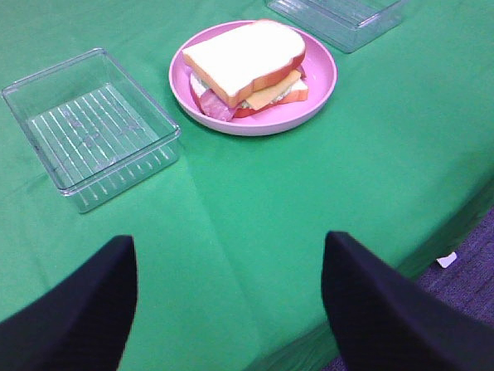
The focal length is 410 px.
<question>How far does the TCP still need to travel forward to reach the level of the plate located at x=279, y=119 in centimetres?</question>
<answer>37.3 cm</answer>
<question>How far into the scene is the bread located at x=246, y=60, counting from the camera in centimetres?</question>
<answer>48.7 cm</answer>
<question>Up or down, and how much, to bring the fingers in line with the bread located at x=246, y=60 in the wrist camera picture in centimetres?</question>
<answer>up 0.4 cm</answer>
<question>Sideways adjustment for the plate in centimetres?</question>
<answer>right 6.9 cm</answer>
